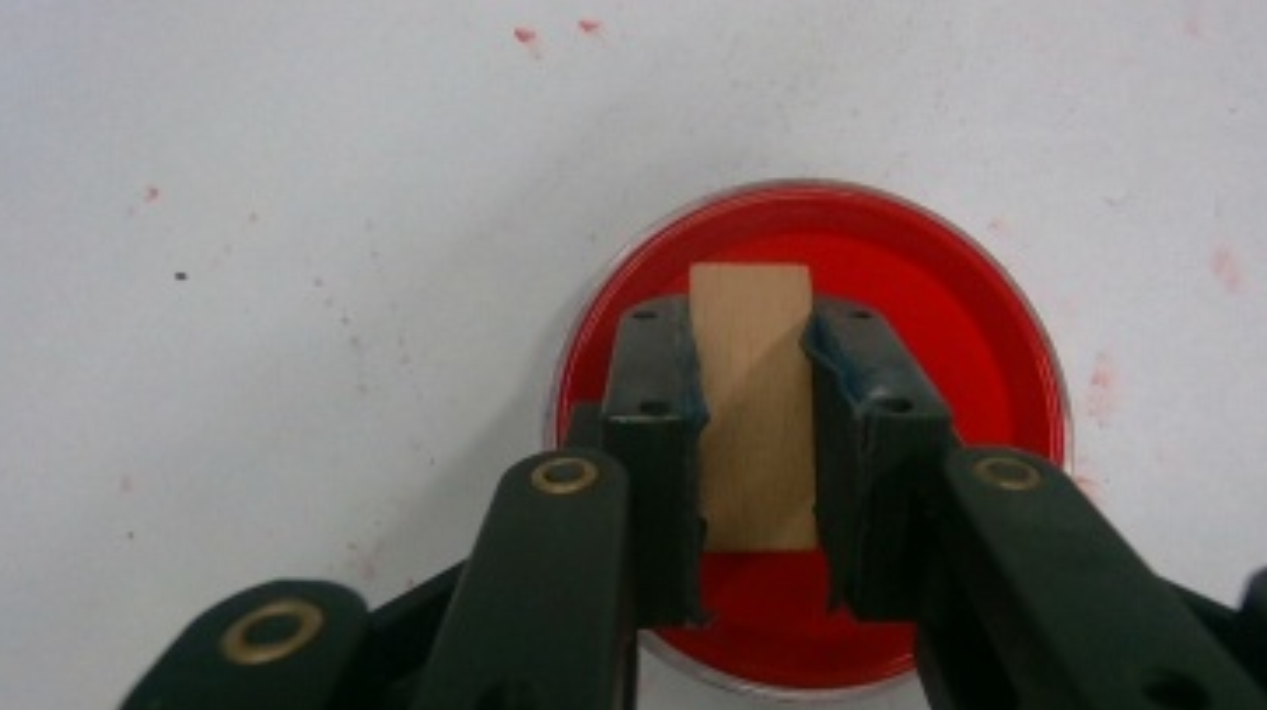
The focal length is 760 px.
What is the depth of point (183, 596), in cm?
12.1
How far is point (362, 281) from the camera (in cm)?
13.0
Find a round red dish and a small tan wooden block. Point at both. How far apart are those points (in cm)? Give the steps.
Round red dish: pixel (890, 260), depth ≈ 11.9 cm
Small tan wooden block: pixel (750, 299), depth ≈ 10.4 cm
Offset across the image ≈ 2.4 cm
Depth offset = 11.9 - 10.4 = 1.5 cm
Distance = sqrt(offset across the image^2 + depth offset^2) = sqrt(2.4^2 + 1.5^2) = 2.8 cm
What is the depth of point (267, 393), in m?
0.127
